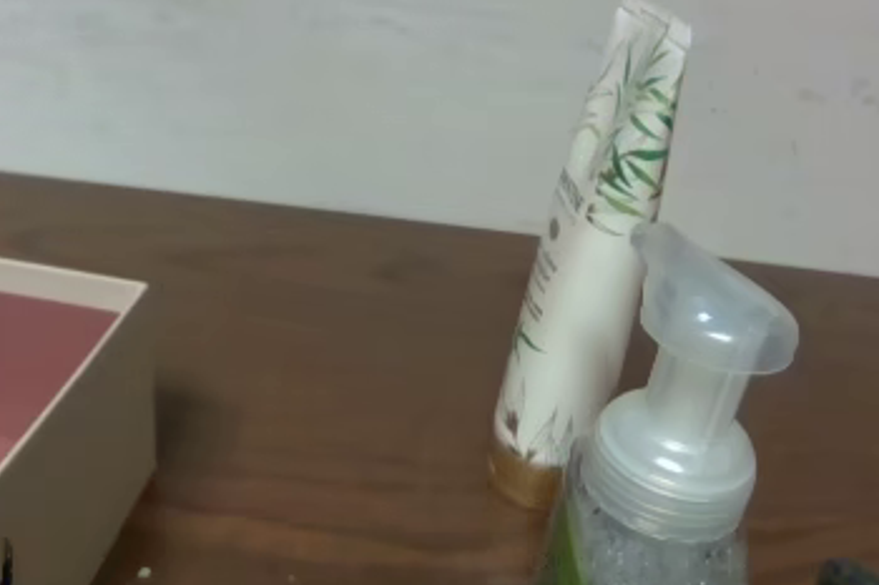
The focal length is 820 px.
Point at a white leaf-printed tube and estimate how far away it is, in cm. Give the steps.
Pixel: (566, 360)
Edges: (528, 506), (653, 7)
Span in the image = √((653 - 528)² + (506 - 7)²) = 514 px
Real span ≈ 20.5 cm
Distance = focal length × real span / span in the image = 820 × 20.5 / 514 = 32.7 cm
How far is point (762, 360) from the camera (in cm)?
17.7
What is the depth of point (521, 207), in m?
0.602
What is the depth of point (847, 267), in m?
0.616
